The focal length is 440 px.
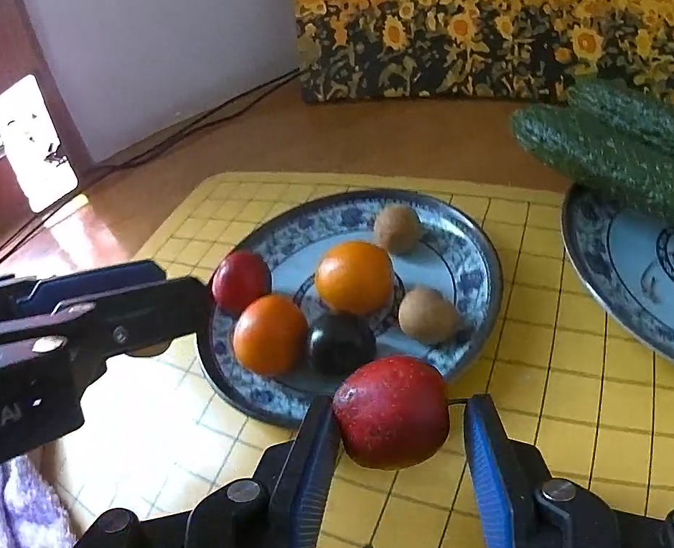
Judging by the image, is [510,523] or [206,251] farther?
[206,251]

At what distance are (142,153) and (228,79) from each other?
0.134 meters

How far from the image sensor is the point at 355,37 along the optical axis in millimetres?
378

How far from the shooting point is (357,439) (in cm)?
10.5

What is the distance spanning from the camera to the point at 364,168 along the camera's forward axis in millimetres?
312

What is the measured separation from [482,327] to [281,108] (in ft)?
1.167

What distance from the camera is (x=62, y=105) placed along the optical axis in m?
0.441

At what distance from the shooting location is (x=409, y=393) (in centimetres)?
10.4

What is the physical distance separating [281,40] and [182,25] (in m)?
0.121

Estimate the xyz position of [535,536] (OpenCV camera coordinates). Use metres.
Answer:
(0.034, 0.047, 0.062)

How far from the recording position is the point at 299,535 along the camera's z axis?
7.2 cm

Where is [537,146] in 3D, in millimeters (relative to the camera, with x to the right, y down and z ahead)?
(103, -69, 209)

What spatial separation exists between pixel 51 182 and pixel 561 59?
55.8 cm

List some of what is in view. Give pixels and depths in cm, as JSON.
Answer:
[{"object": "red apple", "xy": [392, 412], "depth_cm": 10.2}, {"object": "dark plum", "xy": [339, 342], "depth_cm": 16.9}, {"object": "yellow grid mat", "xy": [655, 458], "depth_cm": 12.2}]

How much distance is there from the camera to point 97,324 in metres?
0.105

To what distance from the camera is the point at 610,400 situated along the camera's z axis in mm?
145

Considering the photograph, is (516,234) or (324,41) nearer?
(516,234)

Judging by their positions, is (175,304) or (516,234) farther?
(516,234)
